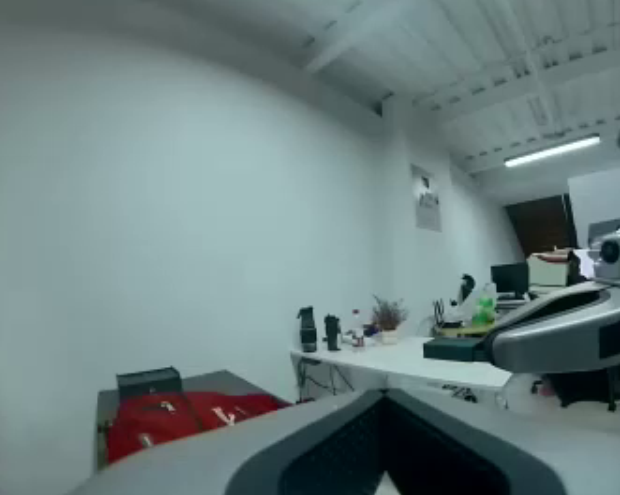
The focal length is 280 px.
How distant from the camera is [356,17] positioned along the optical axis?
1.566 meters

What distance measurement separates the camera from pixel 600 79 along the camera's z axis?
163.6 cm

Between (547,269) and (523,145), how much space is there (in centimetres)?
251.9

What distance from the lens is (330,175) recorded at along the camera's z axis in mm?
2035

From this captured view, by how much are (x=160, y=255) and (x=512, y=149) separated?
4307 millimetres

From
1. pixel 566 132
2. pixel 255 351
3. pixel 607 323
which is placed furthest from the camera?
pixel 566 132

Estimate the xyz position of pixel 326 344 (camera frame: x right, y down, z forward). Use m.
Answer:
(0.091, 0.587, 1.669)

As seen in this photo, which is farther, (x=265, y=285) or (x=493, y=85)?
(x=493, y=85)

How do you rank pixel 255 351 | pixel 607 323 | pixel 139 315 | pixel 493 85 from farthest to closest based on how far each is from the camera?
pixel 493 85 > pixel 255 351 > pixel 139 315 > pixel 607 323

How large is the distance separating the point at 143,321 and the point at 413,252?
186.8cm

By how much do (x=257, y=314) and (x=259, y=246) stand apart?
0.374 meters

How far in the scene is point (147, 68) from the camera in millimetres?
1322

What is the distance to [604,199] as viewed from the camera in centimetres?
294.7

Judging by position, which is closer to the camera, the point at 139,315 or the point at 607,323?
the point at 607,323

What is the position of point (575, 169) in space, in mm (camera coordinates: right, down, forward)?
(3768, -1209, 2910)

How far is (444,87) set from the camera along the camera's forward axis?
2318 millimetres

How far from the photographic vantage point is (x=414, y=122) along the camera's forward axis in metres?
2.521

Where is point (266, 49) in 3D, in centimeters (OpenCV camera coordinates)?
(-35.5, -139.8, 182.9)

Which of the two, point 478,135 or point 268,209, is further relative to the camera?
point 478,135

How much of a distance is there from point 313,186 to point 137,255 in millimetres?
1149

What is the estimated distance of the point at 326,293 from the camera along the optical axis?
186.3 cm

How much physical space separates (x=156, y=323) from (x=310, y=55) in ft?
6.672

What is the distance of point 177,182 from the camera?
4.567 ft
